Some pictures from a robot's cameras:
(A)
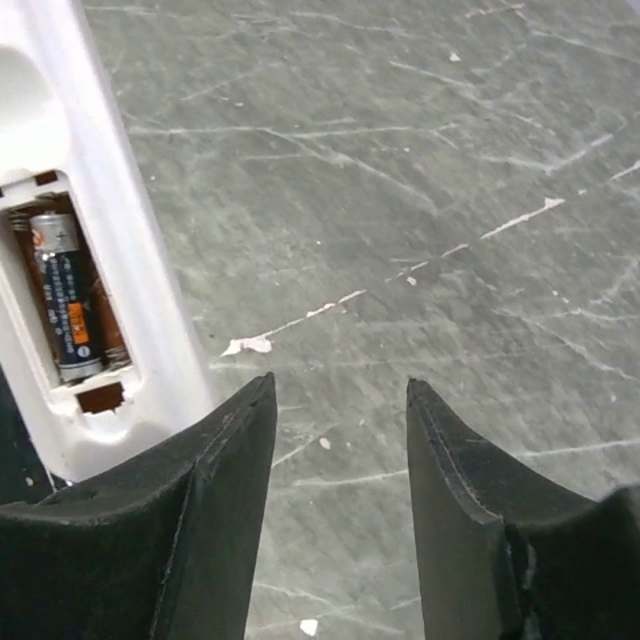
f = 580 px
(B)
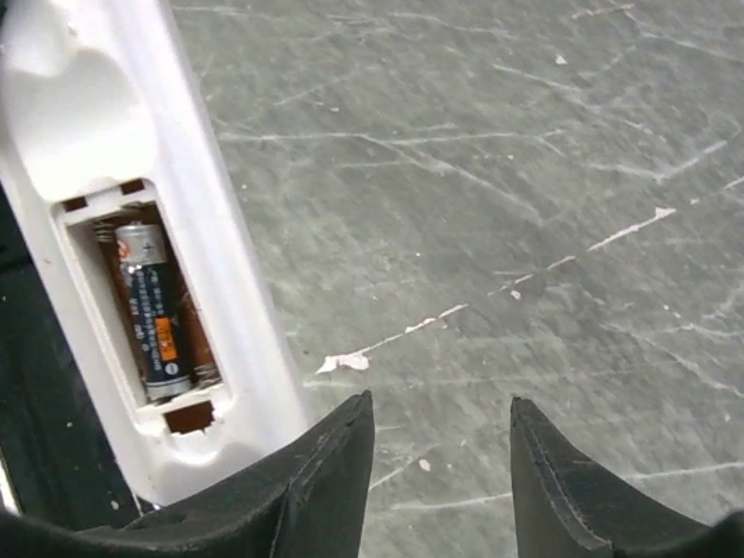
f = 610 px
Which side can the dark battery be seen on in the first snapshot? left
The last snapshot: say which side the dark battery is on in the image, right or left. left
